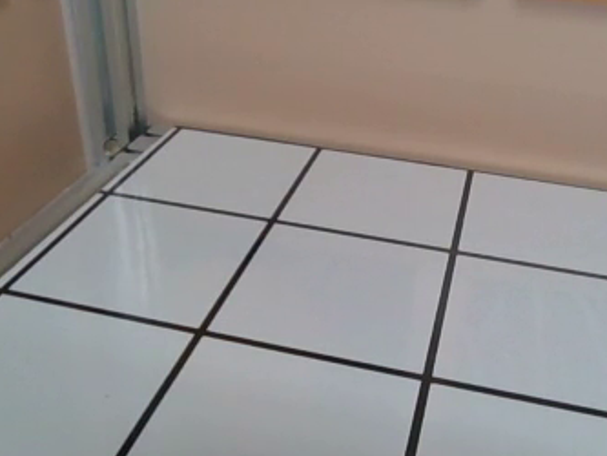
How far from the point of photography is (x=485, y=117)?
0.488 m

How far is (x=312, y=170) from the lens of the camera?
0.455 meters

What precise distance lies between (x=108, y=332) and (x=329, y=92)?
0.264 meters

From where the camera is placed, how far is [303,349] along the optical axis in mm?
309

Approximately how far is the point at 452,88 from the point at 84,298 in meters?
0.280

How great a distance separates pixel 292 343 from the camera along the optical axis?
0.311m

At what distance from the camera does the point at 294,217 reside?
40.5 centimetres

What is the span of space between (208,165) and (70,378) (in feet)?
0.650

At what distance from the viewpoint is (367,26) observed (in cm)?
48.2

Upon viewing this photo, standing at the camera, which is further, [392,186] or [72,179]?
[72,179]

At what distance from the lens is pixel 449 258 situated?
1.221 feet

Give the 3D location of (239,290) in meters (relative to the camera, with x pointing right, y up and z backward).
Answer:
(-0.030, -0.030, -0.344)

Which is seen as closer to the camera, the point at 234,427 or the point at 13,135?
the point at 234,427

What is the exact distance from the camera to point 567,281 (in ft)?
1.166

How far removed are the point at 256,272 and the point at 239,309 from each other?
0.098 ft

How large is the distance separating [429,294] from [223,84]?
26.2 cm

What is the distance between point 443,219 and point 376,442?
0.173 metres

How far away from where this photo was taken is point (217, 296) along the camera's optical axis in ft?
1.119

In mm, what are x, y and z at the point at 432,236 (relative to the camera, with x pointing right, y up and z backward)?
(70, -5, -390)

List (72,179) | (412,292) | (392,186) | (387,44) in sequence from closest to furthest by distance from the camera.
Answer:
(412,292) → (392,186) → (387,44) → (72,179)

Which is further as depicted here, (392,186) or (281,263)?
(392,186)

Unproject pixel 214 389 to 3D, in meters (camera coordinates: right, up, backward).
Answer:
(-0.035, -0.064, -0.288)

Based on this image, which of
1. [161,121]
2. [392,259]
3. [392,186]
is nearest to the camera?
[392,259]
